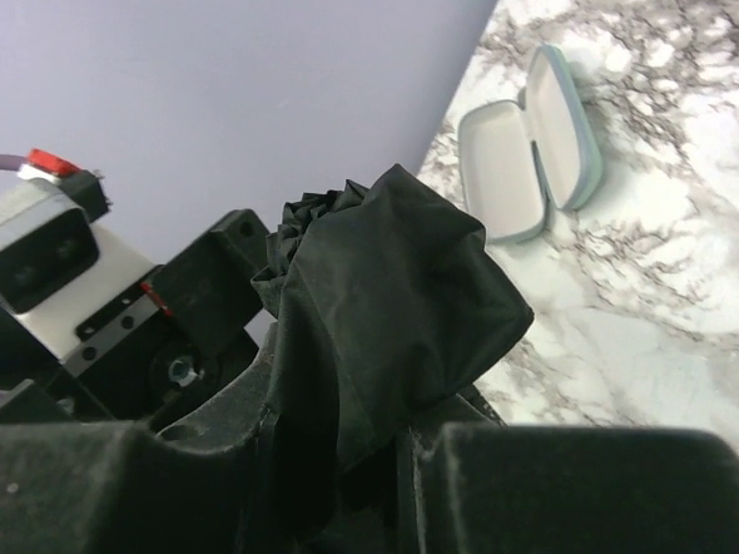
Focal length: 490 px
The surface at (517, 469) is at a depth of 3.3 centimeters.
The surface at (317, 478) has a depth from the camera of 9.6 centimeters.
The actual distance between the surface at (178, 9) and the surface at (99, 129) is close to 17.2 centimeters.
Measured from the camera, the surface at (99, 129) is 59.3 centimeters away.
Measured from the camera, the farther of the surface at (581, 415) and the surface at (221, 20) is the surface at (221, 20).
